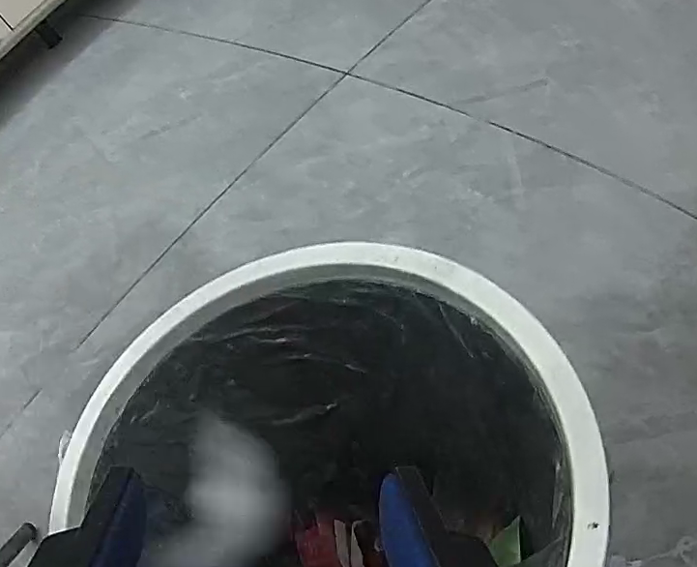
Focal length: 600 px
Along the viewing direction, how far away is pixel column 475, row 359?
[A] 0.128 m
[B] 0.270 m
[B] 0.270 m
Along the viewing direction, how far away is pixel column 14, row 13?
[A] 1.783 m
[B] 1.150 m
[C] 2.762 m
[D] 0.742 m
[B] 1.150 m
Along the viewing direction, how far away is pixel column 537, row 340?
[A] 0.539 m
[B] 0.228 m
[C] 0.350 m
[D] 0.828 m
[B] 0.228 m
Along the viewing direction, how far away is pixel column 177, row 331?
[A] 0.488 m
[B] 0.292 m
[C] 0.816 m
[B] 0.292 m
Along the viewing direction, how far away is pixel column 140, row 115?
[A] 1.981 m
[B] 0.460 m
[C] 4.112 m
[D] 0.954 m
[D] 0.954 m
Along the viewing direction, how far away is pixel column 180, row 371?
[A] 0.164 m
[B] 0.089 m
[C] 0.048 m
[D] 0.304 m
[D] 0.304 m
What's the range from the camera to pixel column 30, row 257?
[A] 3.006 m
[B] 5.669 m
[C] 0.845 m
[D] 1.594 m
[C] 0.845 m
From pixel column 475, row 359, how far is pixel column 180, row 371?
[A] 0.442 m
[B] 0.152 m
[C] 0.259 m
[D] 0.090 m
[B] 0.152 m
